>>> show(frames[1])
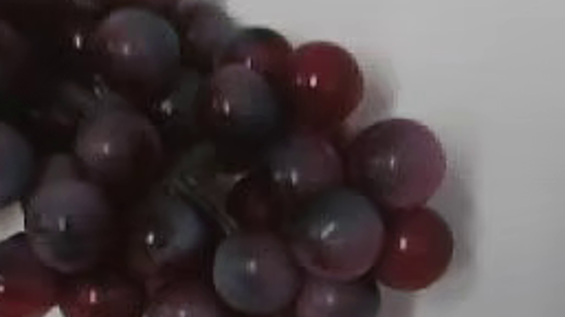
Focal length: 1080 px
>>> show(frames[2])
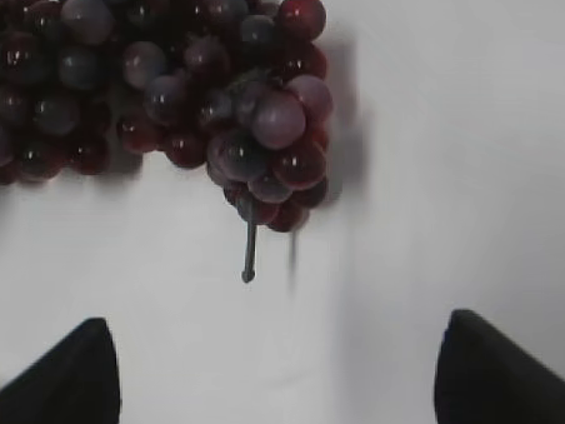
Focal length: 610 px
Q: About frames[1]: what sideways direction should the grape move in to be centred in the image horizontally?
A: Left
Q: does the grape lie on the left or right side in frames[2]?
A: Left
